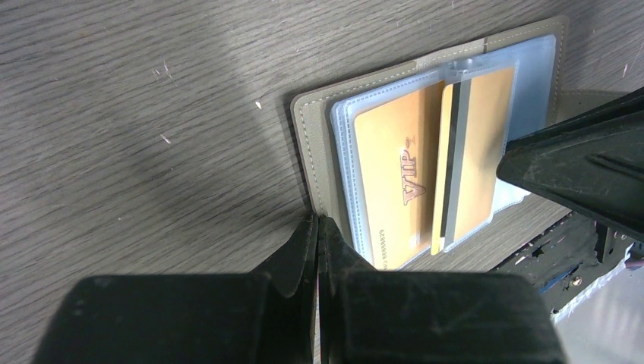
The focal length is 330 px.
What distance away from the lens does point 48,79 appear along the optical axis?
0.094m

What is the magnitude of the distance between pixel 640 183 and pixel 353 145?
120 mm

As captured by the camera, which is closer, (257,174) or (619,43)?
(257,174)

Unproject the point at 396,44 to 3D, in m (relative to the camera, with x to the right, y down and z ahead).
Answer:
(0.032, -0.059, 0.139)

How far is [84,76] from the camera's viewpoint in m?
0.098

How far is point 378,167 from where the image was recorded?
0.477 ft

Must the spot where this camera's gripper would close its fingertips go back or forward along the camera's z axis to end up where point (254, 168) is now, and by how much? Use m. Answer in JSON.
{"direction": "back", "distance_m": 0.018}

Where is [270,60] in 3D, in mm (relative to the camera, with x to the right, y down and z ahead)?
(-19, -45, 119)

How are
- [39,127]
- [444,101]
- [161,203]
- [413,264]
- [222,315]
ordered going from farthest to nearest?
[413,264] → [444,101] → [161,203] → [39,127] → [222,315]

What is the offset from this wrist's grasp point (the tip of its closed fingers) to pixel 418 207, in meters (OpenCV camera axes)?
(0.052, -0.006, 0.016)

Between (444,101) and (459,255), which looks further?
(459,255)

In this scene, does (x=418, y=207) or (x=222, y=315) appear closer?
(x=222, y=315)

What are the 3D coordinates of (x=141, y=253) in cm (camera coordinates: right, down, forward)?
(-6.8, 2.7, 12.3)

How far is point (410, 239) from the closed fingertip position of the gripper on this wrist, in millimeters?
54

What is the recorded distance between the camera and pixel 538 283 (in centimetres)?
27.2

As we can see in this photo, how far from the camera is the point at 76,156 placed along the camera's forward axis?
104mm

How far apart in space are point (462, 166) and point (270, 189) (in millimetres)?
96

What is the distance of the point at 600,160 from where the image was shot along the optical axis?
139 millimetres

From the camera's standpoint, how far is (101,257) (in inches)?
4.62

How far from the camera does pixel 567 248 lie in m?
0.272

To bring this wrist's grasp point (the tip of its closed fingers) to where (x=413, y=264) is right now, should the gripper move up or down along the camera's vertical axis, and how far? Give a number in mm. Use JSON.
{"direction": "down", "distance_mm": 30}

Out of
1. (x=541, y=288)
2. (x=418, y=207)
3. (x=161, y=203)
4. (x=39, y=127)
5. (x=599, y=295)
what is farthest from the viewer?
(x=599, y=295)

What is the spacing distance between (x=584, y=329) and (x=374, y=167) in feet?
1.225

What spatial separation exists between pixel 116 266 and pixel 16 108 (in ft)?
0.198

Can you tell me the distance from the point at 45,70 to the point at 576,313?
1.456 ft

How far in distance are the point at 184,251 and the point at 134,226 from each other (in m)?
0.021

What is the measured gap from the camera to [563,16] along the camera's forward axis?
0.177m
